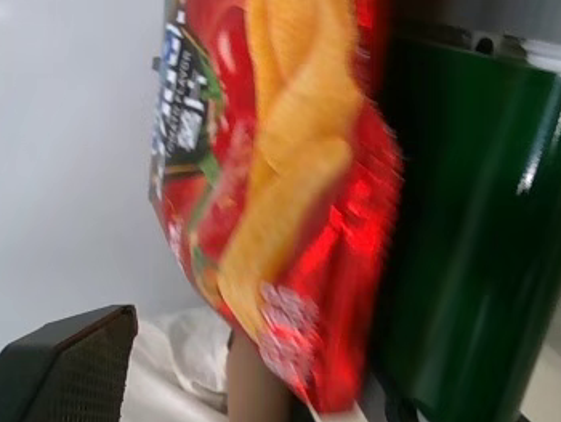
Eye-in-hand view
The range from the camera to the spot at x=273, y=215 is 14.0 centimeters.
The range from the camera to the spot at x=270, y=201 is 14.2 centimeters.
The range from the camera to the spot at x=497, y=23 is 10.9 centimeters.
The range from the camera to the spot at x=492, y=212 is 11.3 centimeters.
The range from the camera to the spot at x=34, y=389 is 6.8 centimeters.
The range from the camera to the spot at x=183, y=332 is 77.5 centimeters.
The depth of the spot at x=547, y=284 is 11.9 centimeters.
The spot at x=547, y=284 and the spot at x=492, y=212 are 2.0 centimeters apart.
